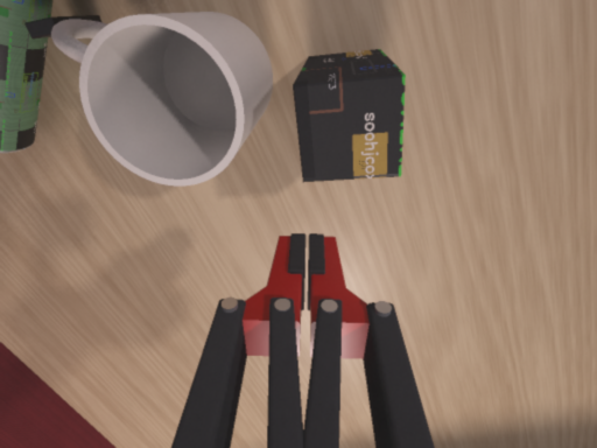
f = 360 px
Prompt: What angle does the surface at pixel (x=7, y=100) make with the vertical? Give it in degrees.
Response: 38°.

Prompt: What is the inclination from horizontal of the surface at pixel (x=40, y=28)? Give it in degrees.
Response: 0°.

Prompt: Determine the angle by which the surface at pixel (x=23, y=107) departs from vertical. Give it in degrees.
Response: 15°.

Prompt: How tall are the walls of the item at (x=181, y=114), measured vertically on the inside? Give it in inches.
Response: 3.7 in.

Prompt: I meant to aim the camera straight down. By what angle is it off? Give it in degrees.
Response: 31°.

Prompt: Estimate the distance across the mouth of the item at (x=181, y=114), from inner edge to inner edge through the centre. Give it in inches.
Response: 3.0 in.

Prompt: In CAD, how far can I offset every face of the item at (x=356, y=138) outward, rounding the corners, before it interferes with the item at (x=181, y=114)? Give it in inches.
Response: 1.1 in.

